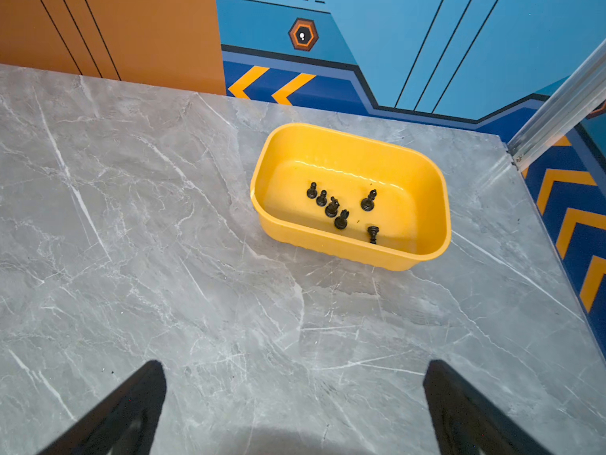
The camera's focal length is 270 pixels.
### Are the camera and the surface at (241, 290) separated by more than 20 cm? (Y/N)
Y

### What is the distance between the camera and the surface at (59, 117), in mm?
412 mm

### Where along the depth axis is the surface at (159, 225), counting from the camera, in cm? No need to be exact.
34 cm

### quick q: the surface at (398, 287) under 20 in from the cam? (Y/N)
Y

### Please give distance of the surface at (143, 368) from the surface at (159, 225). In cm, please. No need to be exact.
30 cm

